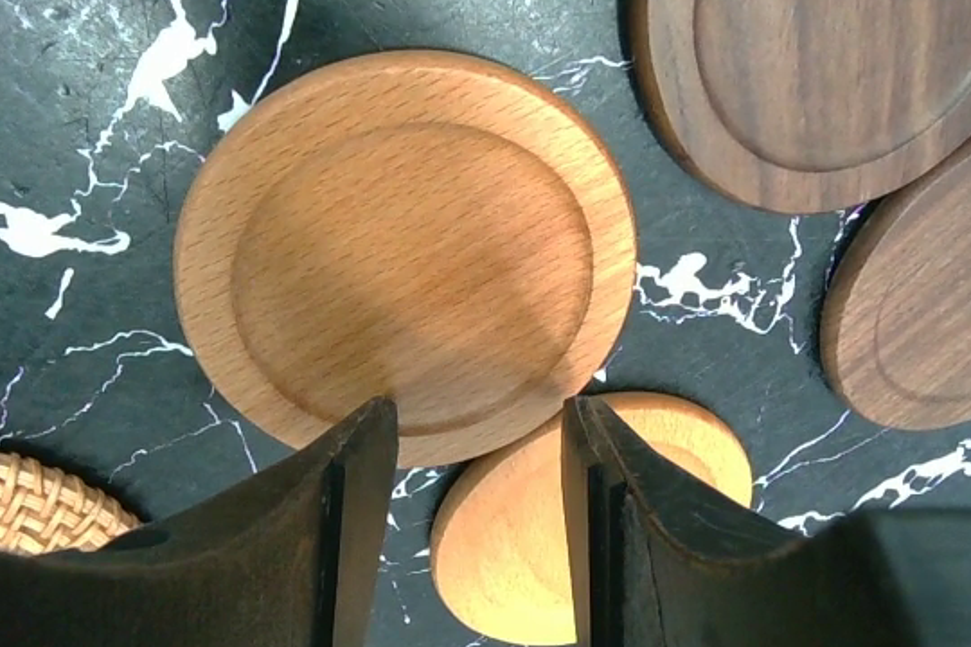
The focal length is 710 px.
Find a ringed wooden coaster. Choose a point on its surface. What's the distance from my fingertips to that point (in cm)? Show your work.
Where the fingertips would meet: pixel (477, 408), depth ~ 14.9 cm
Ringed wooden coaster: pixel (409, 230), depth ~ 13.1 cm
Ahead = object depth - fingertip depth = 13.1 - 14.9 = -1.8 cm
Right of the fingertips ~ -1.2 cm
Down from the fingertips ~ -3.5 cm
Straight-line distance = sqrt(ahead**2 + right**2 + down**2) = sqrt((-1.8)**2 + (-1.2)**2 + (-3.5)**2) = 4.1 cm
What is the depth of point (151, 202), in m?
0.124
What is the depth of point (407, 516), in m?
0.179
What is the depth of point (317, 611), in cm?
9.1
